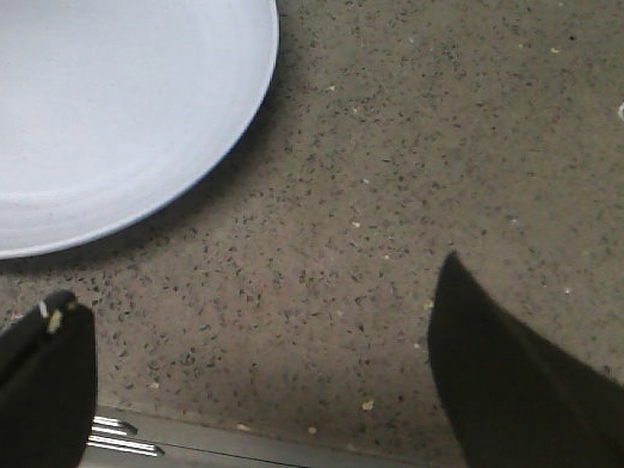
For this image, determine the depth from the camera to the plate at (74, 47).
Around 29.9 cm
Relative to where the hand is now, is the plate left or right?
Left
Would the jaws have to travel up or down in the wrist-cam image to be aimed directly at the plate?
Up
